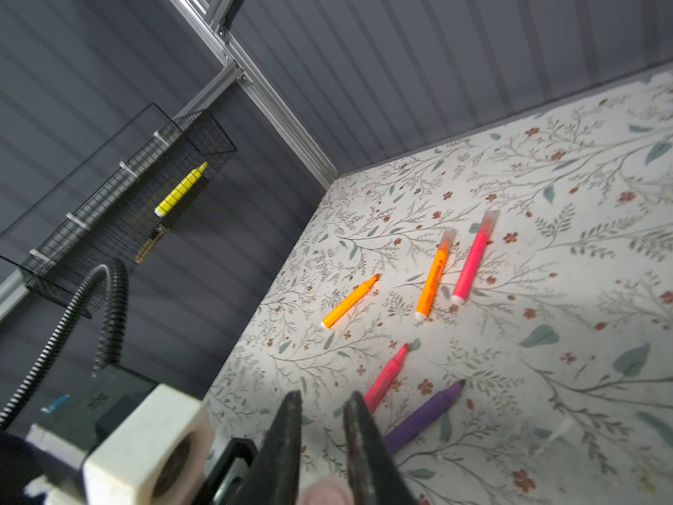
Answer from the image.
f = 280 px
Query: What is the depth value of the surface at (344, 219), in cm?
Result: Roughly 66.1 centimeters.
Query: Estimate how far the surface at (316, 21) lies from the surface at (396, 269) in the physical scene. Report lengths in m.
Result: 0.482 meters or so.
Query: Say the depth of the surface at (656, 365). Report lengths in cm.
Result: Depth: 22.3 centimeters.
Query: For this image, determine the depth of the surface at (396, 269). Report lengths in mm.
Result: Somewhere near 455 millimeters.
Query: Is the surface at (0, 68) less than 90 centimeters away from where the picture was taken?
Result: yes
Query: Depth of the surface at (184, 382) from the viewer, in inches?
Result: It's about 24.1 inches away.
